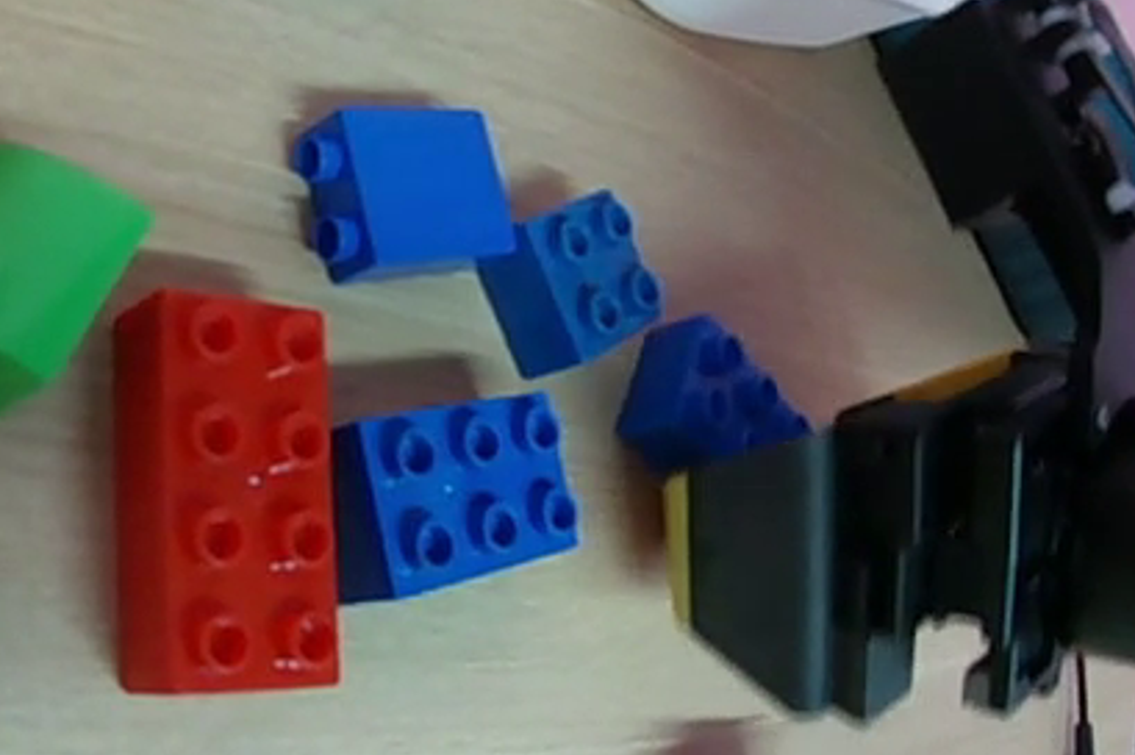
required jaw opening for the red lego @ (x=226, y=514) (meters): 0.035
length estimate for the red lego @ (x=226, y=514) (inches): 2.4
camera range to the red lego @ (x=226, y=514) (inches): 6.9
